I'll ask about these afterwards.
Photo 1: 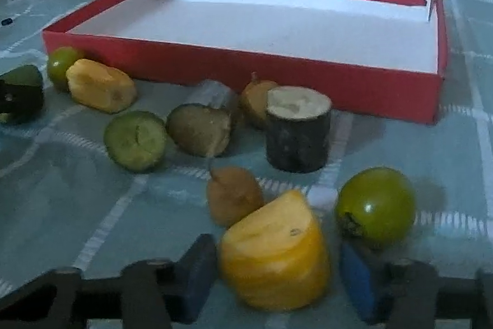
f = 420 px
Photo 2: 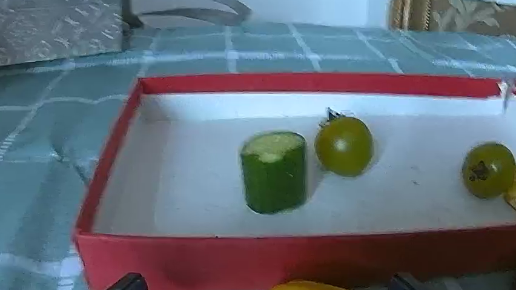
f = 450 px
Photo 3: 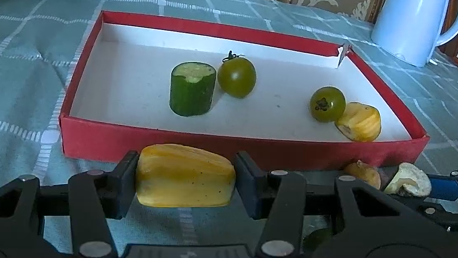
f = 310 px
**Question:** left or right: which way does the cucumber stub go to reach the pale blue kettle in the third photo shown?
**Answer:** right

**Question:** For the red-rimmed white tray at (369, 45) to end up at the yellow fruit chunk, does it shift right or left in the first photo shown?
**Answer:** left

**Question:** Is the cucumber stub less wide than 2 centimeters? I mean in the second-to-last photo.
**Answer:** no

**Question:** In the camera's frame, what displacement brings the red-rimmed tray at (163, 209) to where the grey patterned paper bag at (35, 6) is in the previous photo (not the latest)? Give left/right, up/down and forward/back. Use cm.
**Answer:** left by 20.3; up by 20.4; forward by 19.5

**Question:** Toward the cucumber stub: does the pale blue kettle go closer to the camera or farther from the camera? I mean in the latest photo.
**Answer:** closer

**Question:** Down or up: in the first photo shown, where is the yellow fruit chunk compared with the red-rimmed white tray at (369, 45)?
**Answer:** down

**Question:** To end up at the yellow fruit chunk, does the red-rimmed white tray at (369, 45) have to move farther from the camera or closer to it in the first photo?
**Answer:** closer

